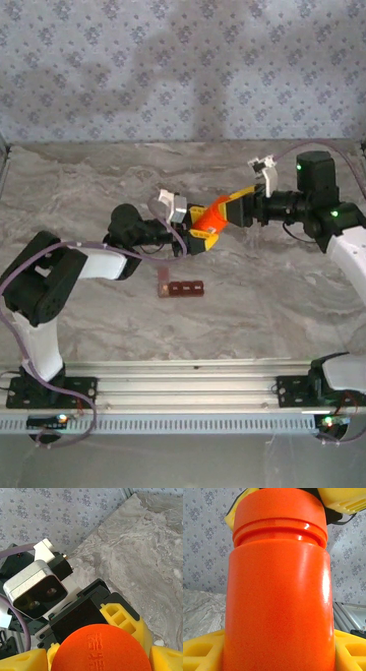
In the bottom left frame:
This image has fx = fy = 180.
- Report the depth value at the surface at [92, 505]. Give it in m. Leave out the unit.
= 0.793
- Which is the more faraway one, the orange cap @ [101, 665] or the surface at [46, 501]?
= surface at [46, 501]
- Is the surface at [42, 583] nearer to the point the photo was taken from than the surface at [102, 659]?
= No.
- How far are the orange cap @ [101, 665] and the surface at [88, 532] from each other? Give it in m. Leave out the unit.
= 0.800
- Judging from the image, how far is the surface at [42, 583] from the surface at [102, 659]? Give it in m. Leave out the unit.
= 0.084
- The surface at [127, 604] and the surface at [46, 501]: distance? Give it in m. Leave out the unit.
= 0.656
